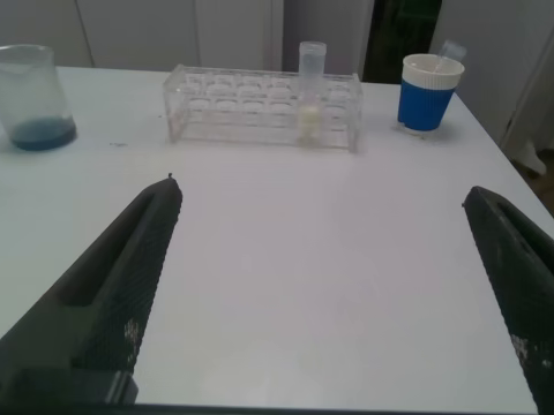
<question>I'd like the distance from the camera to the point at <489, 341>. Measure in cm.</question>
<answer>The camera is 26.9 cm from the point at <489, 341>.</answer>
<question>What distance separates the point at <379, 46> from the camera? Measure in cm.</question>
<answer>The point at <379, 46> sits about 262.3 cm away.</answer>
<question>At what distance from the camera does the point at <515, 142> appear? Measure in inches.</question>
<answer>It's roughly 62.0 in from the lens.</answer>
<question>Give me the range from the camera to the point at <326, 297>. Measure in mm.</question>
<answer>The camera is 298 mm from the point at <326, 297>.</answer>
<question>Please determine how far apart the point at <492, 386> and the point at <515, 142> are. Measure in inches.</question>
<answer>Roughly 65.0 in in a straight line.</answer>
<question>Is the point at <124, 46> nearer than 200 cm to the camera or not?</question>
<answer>yes</answer>
